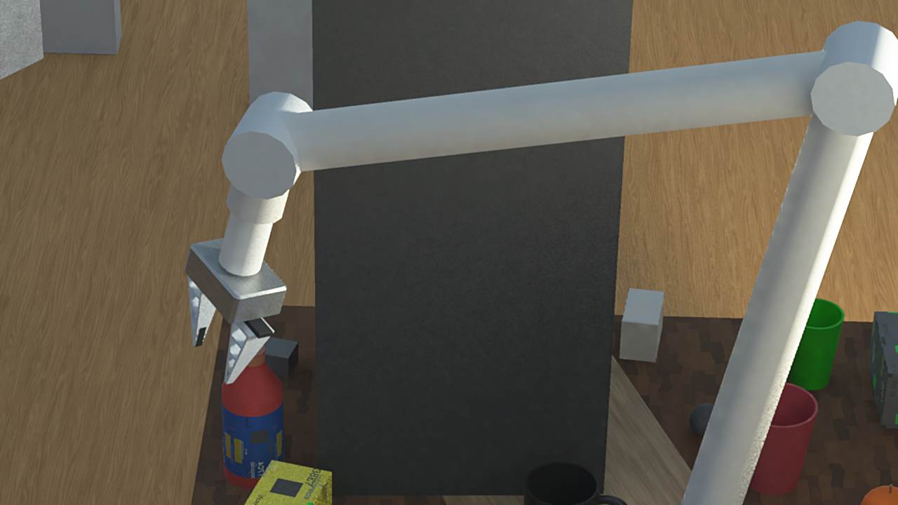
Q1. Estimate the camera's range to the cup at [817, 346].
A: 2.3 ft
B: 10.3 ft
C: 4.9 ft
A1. B

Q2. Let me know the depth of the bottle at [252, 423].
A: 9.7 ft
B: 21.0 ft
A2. A

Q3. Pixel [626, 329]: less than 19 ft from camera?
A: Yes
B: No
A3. A

